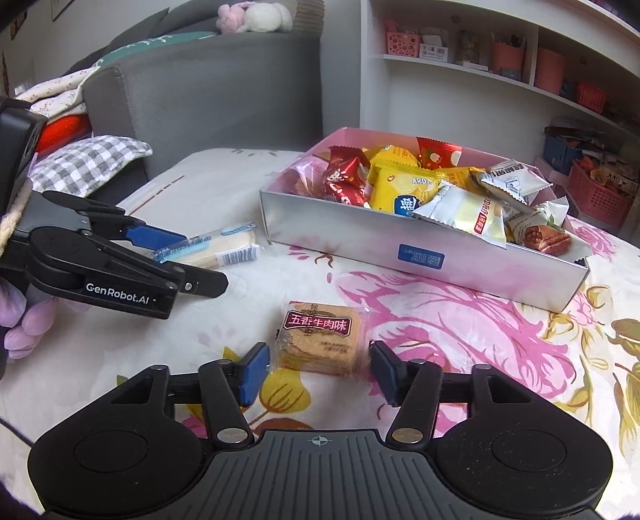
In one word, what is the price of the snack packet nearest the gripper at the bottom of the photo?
Unknown
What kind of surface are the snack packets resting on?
A floral-patterned cloth.
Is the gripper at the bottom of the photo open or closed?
The gripper at the bottom of the photo is open.
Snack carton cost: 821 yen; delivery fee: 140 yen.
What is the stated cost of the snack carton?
821 yen
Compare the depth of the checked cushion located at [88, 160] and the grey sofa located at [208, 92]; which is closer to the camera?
checked cushion
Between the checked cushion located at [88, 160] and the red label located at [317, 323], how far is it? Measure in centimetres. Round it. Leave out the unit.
42
